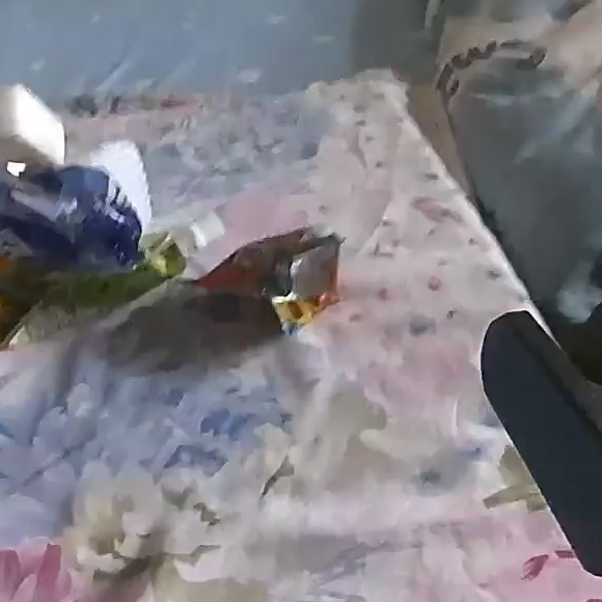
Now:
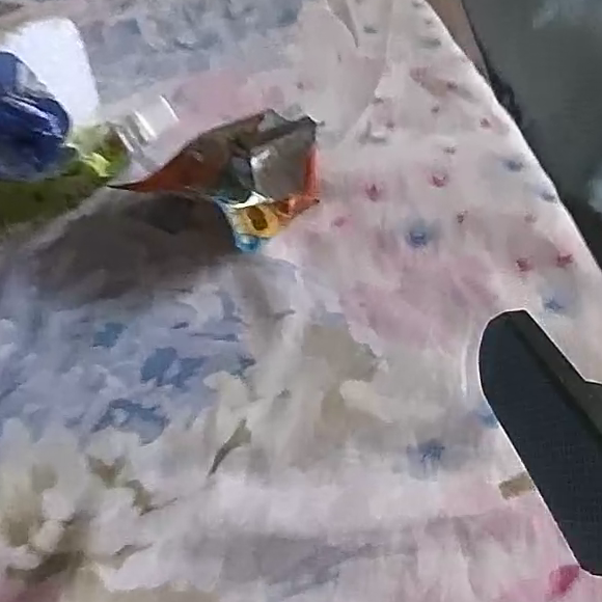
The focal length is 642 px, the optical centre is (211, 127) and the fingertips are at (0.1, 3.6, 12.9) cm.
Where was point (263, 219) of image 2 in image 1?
[299, 310]
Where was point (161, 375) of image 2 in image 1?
[217, 427]
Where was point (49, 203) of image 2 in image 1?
[113, 294]
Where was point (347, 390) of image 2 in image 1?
[365, 436]
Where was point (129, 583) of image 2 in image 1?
[201, 576]
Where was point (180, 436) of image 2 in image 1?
[235, 470]
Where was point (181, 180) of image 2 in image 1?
[232, 279]
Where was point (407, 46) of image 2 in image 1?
[410, 179]
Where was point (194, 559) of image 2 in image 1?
[253, 557]
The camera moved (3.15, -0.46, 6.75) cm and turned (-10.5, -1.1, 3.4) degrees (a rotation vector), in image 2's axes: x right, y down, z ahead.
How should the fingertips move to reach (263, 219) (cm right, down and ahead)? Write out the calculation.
Match in image 1: (299, 310)
Lens distortion: too large to triangulate
Depth by eye ≈ 23.1 cm
Right of the camera = (x − centre x) × depth / focal length = (263 − 211) × 23.1 / 642 = 1.9 cm
Down from the camera = (y − centre y) × depth / focal length = (219 − 127) × 23.1 / 642 = 3.3 cm
Offset = (right, down, depth) − fingertips = (1.9, 3.3, 23.1) − (0.1, 3.6, 12.9) = (1.8, -0.3, 10.2) cm
Is that point where the fingertips would close? no
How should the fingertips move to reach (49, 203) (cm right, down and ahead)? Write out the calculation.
Match in image 1: (113, 294)
Lens distortion: small
With the camera's turn undone = (113, 294) rotated by (10.5, 1.1, -3.4) degrees = (135, 178)
Shift in x = 135 − 49 = 86 px
Pixels from centre = 135 − 211 = -76 px
Depth = (focal length × move right − pixels from centre × move ahead) / shift = (642 × 3.15 − (-76) × 6.75) / 86 = (2022.3 − (-513)) / 86 = 2535.3 / 86 = 29.5 cm
Right of the camera ≈ -7.6 cm
Down from the camera ≈ 3.6 cm
Offset = (right, down, depth) − fingertips = (-7.6, 3.6, 29.5) − (0.1, 3.6, 12.9) = (-7.7, 0.0, 16.6) cm
Is that point where the fingertips would close? no
